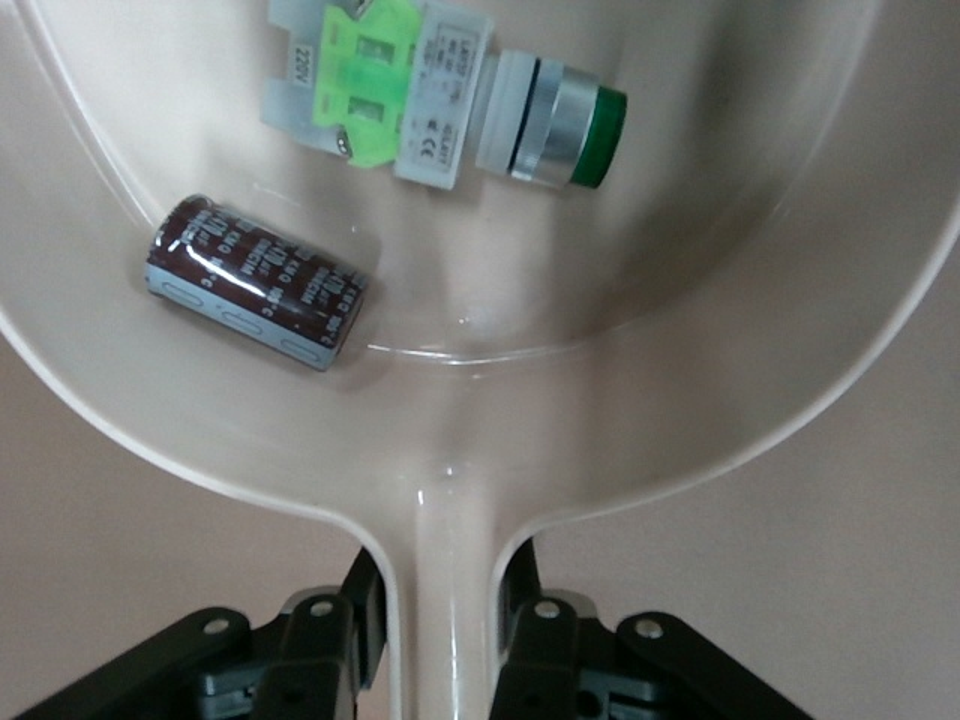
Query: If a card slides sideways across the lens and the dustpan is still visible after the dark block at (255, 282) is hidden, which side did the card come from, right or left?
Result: Left
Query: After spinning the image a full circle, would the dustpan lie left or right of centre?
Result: Right
